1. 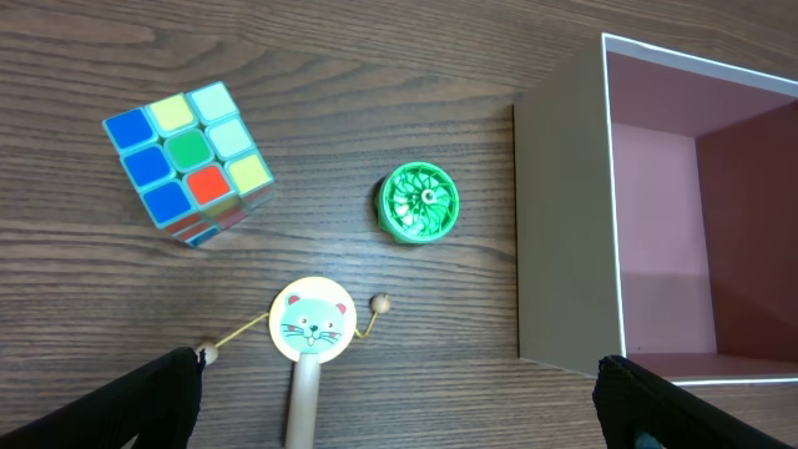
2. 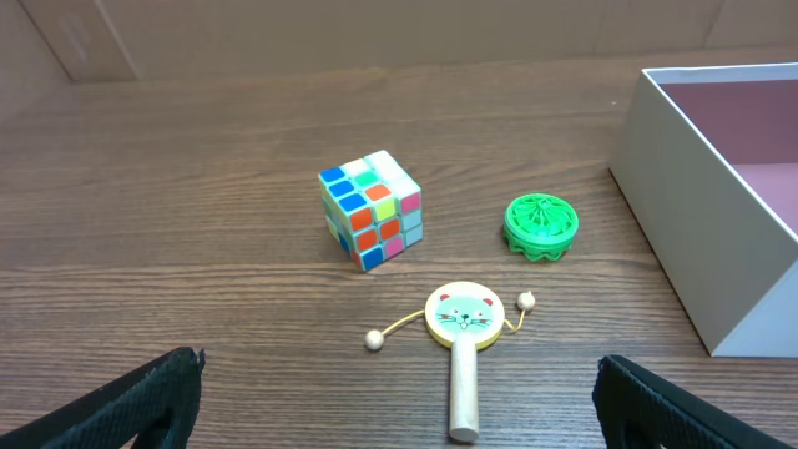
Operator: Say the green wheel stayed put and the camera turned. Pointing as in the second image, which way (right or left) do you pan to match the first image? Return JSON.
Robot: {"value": "right"}
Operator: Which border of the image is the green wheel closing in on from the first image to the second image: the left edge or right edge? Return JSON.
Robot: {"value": "right edge"}
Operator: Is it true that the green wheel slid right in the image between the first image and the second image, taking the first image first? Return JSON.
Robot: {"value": "yes"}
